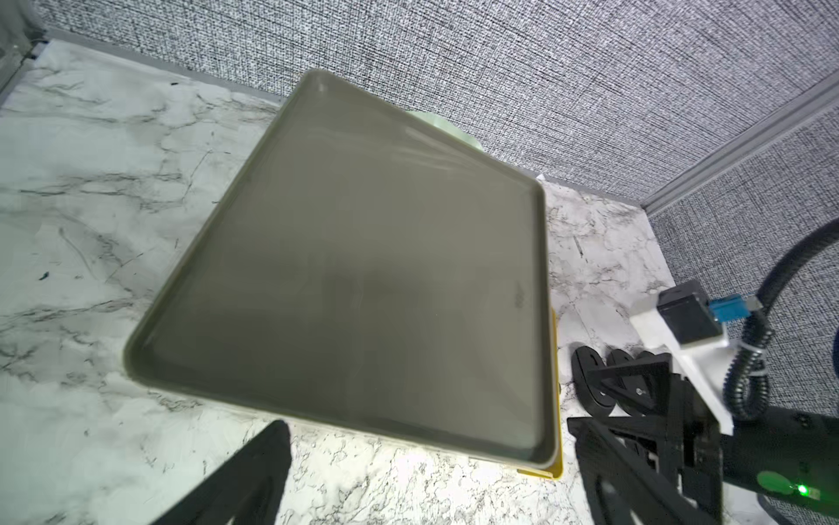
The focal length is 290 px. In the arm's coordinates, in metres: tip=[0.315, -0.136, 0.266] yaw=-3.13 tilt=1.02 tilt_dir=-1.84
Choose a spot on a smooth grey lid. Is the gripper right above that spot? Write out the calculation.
Smooth grey lid: pixel (351, 303)
Going straight down, the gripper lands at: (382, 432)
Error right in the image: about -0.021 m
Error up in the image: about 0.055 m
Image right, in the arm's axes = (cos(yaw), sin(yaw)) = (cos(-3.13), sin(-3.13)) = (-1.000, -0.012)
Image up, in the arm's axes = (-sin(yaw), cos(yaw)) = (0.012, -1.000)
Move = error right * image right + error up * image up = -0.021 * (-1.000, -0.012) + 0.055 * (0.012, -1.000) = (0.022, -0.055) m
Goal = tip + move = (0.315, -0.136) + (0.022, -0.055) = (0.337, -0.191) m
Length of the move = sqrt(0.022^2 + (-0.055)^2) = 0.059 m
Lined up (within 0.02 m)? 0.059 >= 0.02, so no
